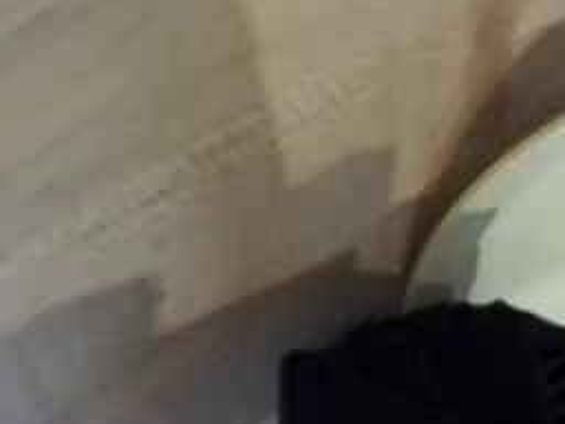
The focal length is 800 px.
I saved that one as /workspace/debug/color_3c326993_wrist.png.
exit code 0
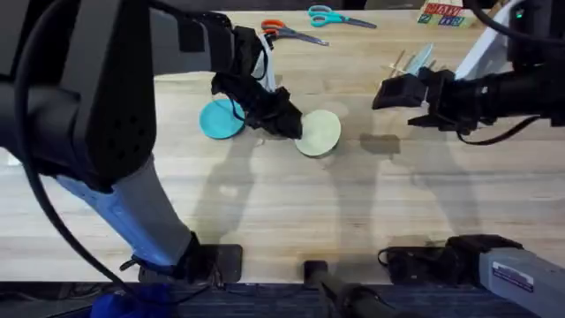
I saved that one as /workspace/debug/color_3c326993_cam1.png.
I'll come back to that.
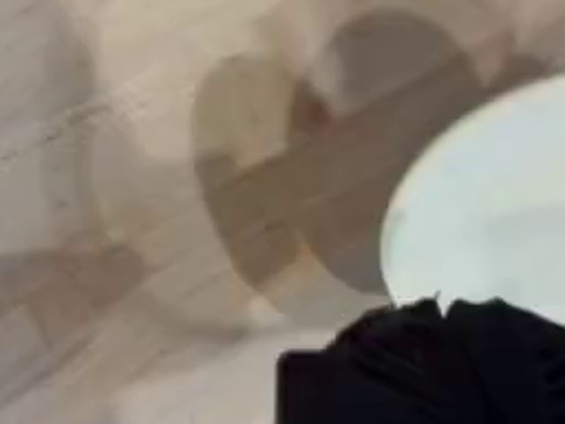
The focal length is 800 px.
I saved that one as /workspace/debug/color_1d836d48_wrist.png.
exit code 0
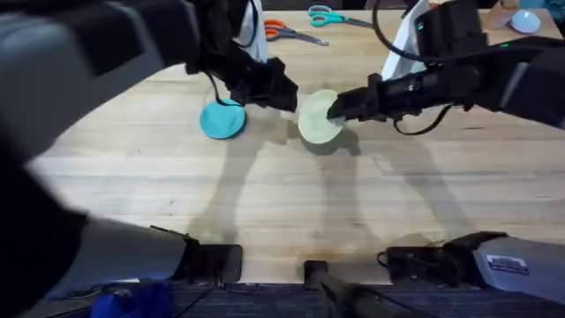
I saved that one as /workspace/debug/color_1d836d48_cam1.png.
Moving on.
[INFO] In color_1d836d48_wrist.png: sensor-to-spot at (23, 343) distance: 24.2 cm
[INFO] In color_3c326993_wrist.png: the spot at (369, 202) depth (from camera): 16.9 cm
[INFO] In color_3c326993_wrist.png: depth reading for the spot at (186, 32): 11.5 cm
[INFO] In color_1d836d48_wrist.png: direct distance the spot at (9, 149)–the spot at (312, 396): 12.4 cm
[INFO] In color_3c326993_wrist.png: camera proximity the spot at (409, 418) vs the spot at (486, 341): the spot at (409, 418)
